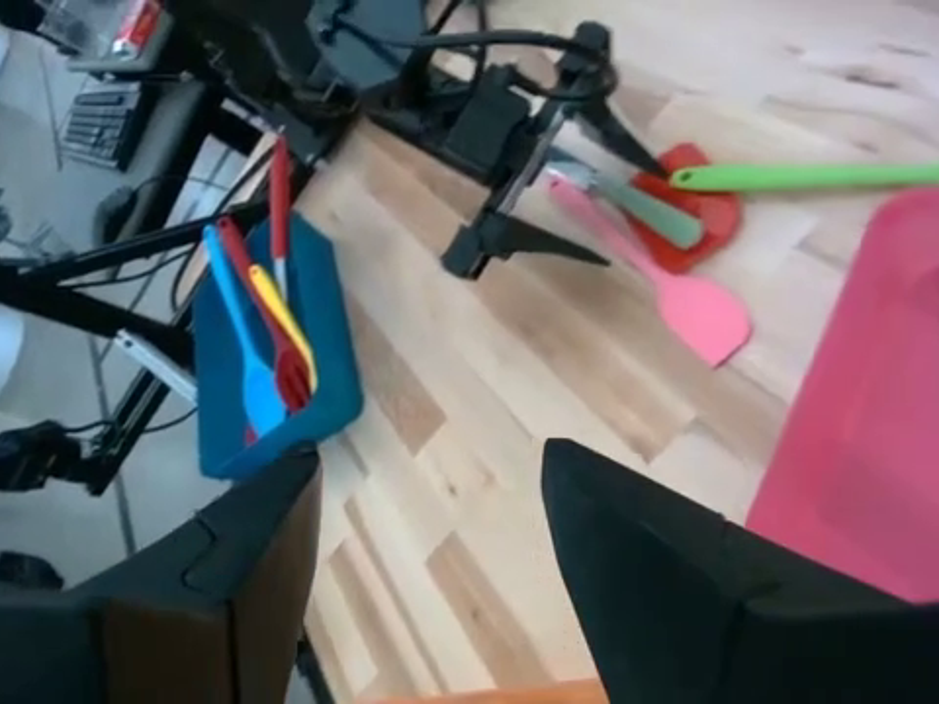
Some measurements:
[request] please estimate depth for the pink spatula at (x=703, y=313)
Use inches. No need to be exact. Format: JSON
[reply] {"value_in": 16}
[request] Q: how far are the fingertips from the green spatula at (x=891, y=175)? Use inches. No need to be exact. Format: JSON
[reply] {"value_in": 15}
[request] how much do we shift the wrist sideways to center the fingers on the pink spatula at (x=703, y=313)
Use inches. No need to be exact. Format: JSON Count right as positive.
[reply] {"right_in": 8}
